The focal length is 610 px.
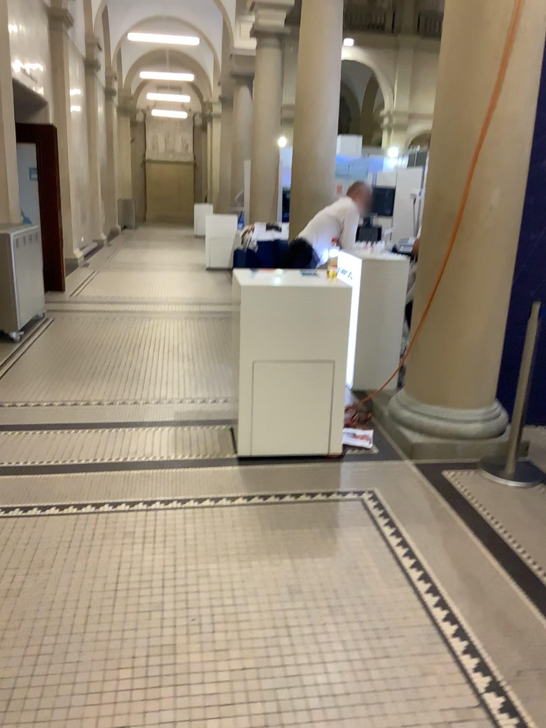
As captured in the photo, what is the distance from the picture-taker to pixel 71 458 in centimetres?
335

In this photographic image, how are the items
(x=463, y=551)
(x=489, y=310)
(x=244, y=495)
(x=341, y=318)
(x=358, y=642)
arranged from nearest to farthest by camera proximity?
(x=358, y=642) → (x=463, y=551) → (x=244, y=495) → (x=341, y=318) → (x=489, y=310)

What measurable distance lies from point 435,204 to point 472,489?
1540 millimetres

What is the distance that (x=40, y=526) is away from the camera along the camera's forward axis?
2676mm

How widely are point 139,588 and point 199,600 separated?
0.77 ft

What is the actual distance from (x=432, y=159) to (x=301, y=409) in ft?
5.05

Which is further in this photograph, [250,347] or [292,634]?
[250,347]

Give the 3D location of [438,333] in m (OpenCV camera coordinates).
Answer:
(0.95, -0.13, 3.49)

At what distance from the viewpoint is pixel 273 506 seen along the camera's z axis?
2.93 m

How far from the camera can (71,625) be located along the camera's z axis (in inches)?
81.7

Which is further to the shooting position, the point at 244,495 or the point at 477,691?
the point at 244,495

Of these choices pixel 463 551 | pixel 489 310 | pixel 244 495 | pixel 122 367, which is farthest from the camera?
pixel 122 367

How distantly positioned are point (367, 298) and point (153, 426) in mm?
1839

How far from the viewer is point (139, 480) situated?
10.2 feet

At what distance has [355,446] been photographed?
149 inches

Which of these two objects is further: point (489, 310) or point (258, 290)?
point (489, 310)

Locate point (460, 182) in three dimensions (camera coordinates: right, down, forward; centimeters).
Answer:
(100, -92, 323)

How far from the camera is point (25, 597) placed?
2.21 metres

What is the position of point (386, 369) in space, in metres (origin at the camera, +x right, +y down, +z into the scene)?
(0.87, 0.10, 4.59)

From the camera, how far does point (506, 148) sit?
10.5 ft

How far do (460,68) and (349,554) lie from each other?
2470 millimetres

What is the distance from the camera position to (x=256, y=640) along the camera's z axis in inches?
80.6

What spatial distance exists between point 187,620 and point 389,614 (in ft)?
2.38
